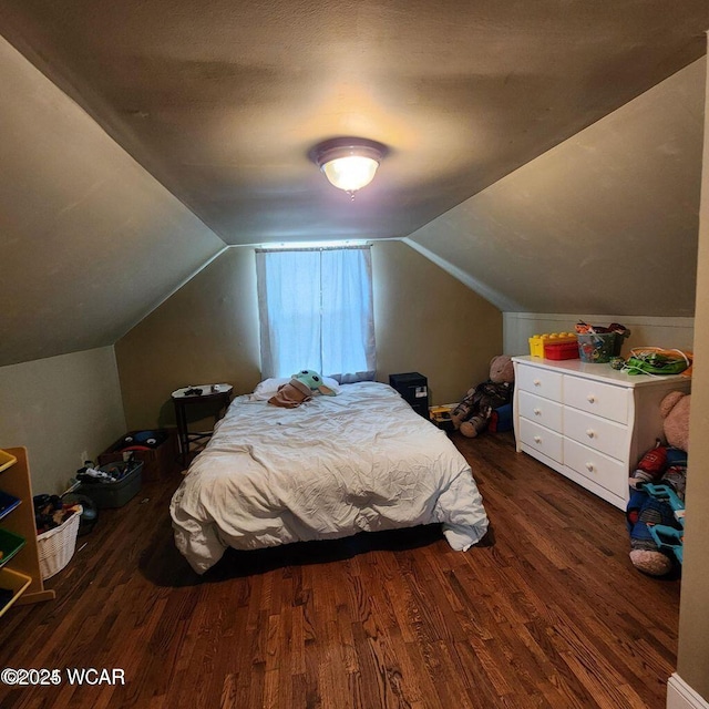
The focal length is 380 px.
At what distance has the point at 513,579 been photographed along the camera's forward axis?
76.5 inches

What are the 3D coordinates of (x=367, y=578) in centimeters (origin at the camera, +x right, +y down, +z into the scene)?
(7, 117, 201)

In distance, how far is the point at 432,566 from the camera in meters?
2.08

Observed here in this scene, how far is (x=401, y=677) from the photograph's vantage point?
148 cm

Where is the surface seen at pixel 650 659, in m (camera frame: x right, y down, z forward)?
(1.14, 1.17, 1.48)

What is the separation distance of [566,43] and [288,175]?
54.4 inches

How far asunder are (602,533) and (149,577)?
2603 mm

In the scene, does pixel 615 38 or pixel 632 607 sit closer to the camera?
pixel 615 38

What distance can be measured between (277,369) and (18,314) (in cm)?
238

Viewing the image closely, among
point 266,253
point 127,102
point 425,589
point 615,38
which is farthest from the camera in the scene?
point 266,253

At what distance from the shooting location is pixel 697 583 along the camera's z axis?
3.87ft

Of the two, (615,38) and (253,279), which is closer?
(615,38)

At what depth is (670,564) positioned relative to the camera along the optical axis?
6.08ft

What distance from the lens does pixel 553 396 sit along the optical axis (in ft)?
9.96

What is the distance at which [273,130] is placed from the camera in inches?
61.6

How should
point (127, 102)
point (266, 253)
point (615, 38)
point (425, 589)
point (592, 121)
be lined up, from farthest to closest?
point (266, 253) → point (425, 589) → point (592, 121) → point (127, 102) → point (615, 38)

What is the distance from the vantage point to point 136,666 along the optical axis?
157 centimetres

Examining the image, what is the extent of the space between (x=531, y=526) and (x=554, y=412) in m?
1.02

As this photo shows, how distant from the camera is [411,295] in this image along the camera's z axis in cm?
445

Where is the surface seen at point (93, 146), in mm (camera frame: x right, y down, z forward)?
(-997, -794, 1470)

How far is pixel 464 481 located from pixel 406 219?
7.23ft

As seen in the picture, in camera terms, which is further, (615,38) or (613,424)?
(613,424)

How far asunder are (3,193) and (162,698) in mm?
1908
